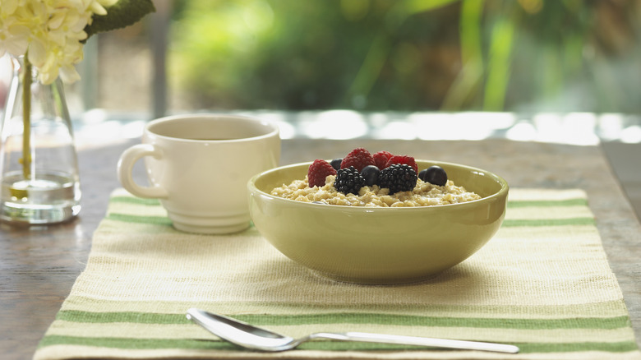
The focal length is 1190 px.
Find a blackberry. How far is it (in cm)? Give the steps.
Position in the image: (398, 177)
Opposite edges: (378, 179), (417, 177)
Size in pixels = sqrt((417 - 378)**2 + (179 - 177)**2) = 39 px
Physical size ~ 2.5 cm
Depth = focal length * physical size / size in pixels = 1190 * 2.5 / 39 = 76.3 cm
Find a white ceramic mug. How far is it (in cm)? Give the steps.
Position in the image: (203, 168)
Opposite edges: (121, 180), (278, 157)
Size in pixels = sqrt((278 - 121)**2 + (180 - 157)**2) = 159 px
Physical size ~ 11.3 cm
Depth = focal length * physical size / size in pixels = 1190 * 11.3 / 159 = 84.6 cm
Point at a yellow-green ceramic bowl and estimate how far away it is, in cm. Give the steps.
Position in the image: (379, 229)
Opposite edges: (258, 229), (502, 222)
Size in pixels = sqrt((502 - 258)**2 + (229 - 222)**2) = 244 px
Physical size ~ 14.8 cm
Depth = focal length * physical size / size in pixels = 1190 * 14.8 / 244 = 72.2 cm
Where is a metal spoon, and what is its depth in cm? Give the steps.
Position in the image: (288, 343)
Opposite edges: (186, 316), (517, 350)
Size in pixels = sqrt((517 - 186)**2 + (350 - 316)**2) = 333 px
Physical size ~ 18.0 cm
Depth = focal length * physical size / size in pixels = 1190 * 18.0 / 333 = 64.3 cm
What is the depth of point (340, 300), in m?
0.709
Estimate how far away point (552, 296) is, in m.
0.719
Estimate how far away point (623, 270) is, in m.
0.770
